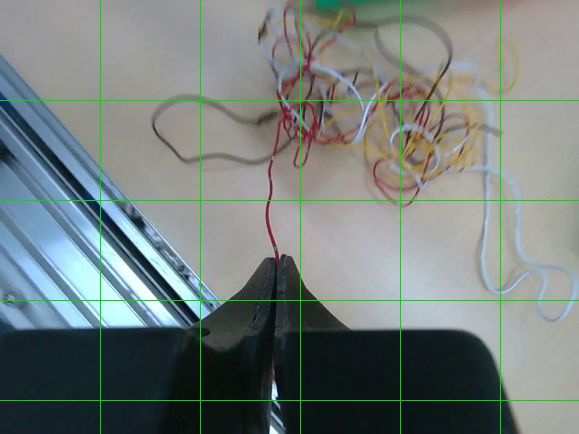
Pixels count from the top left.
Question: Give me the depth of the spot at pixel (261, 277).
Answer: The camera is 0.117 metres from the spot at pixel (261, 277).

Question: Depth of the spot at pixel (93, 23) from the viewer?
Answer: The depth is 0.268 metres.

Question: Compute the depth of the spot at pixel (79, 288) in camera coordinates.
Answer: Close to 0.254 metres.

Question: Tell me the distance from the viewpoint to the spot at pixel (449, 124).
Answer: Around 0.271 metres.

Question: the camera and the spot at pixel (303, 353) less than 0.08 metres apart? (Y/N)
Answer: Y

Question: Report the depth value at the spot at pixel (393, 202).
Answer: It's about 0.265 metres away.

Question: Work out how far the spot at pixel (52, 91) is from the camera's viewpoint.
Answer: Maybe 0.263 metres.

